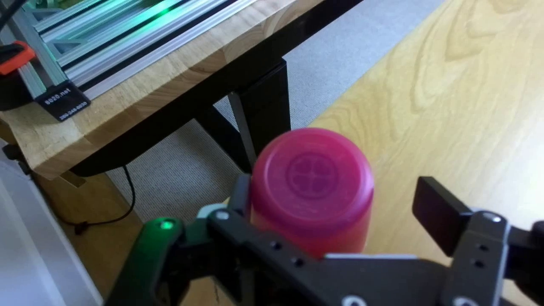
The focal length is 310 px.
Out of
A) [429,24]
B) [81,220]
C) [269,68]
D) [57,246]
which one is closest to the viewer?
[429,24]

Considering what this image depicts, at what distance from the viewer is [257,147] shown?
64.9cm

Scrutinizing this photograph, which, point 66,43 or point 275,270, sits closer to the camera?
point 275,270

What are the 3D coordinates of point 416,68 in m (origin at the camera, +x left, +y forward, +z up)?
(-0.135, 0.296, 0.081)

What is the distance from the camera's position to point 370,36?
1.391 m

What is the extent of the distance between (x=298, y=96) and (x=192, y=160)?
1.616ft

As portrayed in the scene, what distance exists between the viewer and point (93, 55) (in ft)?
1.092

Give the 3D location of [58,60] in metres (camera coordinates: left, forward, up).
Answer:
(0.230, 0.334, 0.101)

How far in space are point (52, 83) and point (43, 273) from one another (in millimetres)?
770

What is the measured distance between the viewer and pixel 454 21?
32.0 centimetres

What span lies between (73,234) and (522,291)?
1.270m

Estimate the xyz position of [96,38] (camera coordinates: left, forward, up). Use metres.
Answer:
(0.197, 0.347, 0.128)

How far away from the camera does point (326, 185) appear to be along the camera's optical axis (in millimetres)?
155

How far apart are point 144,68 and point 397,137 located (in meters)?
0.291

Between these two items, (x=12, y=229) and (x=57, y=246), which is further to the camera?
(x=57, y=246)

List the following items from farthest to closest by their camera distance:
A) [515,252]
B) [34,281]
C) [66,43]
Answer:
[34,281] → [66,43] → [515,252]

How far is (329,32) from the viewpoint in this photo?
1435 millimetres

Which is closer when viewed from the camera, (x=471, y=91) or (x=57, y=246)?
(x=471, y=91)

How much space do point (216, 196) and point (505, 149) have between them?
0.936 m

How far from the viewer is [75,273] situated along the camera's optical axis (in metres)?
0.975

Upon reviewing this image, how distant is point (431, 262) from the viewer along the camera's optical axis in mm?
95

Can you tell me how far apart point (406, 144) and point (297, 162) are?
5.46 inches

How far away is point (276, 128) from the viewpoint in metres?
0.646
